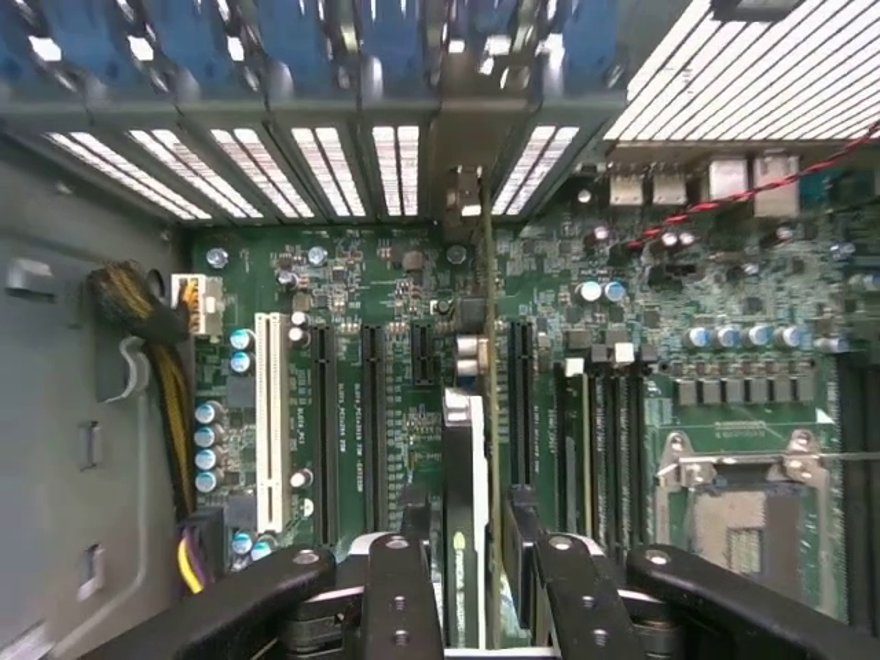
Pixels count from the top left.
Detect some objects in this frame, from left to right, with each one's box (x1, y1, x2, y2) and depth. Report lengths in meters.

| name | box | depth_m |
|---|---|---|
| black yellow cable bundle | [87, 261, 195, 521] | 0.158 |
| green computer motherboard | [192, 198, 880, 617] | 0.226 |
| blue silver capacitor | [194, 472, 219, 494] | 0.217 |
| blue silver capacitor | [194, 448, 219, 472] | 0.216 |
| blue silver capacitor | [194, 400, 224, 425] | 0.218 |
| blue silver capacitor | [230, 351, 253, 375] | 0.218 |
| blue silver capacitor | [230, 329, 254, 351] | 0.218 |
| blue silver capacitor | [231, 532, 254, 556] | 0.217 |
| white PCI slot | [254, 314, 290, 532] | 0.214 |
| black RAM slot | [312, 326, 340, 544] | 0.225 |
| black RAM slot | [360, 326, 389, 532] | 0.225 |
| black RAM slot | [410, 322, 436, 385] | 0.225 |
| black RAM slot | [507, 322, 535, 485] | 0.226 |
| black RAM slot | [602, 371, 624, 565] | 0.227 |
| blue silver capacitor | [604, 280, 626, 304] | 0.226 |
| black RAM slot | [627, 363, 648, 549] | 0.227 |
| blue silver capacitor | [683, 326, 711, 349] | 0.226 |
| blue silver capacitor | [711, 326, 740, 349] | 0.225 |
| blue silver capacitor | [742, 324, 773, 348] | 0.228 |
| black expansion slot | [837, 353, 880, 635] | 0.232 |

